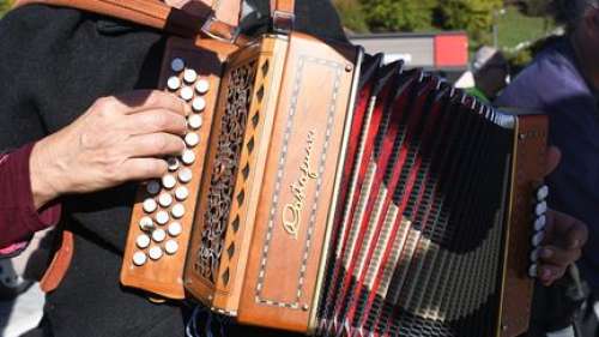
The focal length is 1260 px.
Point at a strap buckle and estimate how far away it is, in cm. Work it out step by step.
Location: (221, 30)
Opposite edges: (204, 23), (237, 37)
Size in the image = √((237 - 204)² + (37 - 23)²) = 36 px
Real size ≈ 3.9 cm
Depth = focal length × real size / size in the image = 1260 × 3.9 / 36 = 136.5 cm
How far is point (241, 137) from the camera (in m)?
1.29
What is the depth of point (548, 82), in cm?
200.6
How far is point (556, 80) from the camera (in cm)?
200.1
